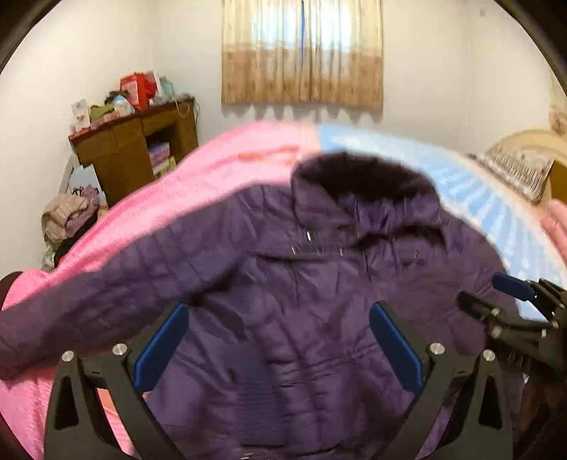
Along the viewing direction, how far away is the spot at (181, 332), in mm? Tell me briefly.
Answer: Depth: 98 millimeters.
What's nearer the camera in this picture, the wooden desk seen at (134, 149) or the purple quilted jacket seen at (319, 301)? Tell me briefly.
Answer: The purple quilted jacket sits closer.
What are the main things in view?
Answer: A dark jacket, a bed, a wooden desk, curtains, a pillow and gripper parts.
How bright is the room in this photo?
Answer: Bright and well lit.
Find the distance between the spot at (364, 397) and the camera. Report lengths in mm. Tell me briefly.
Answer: It's 121 millimeters away.
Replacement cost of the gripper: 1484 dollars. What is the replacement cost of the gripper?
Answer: The replacement cost of the gripper is 1484 dollars.
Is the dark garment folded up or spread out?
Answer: It is spread out, with one sleeve stretched to the left.
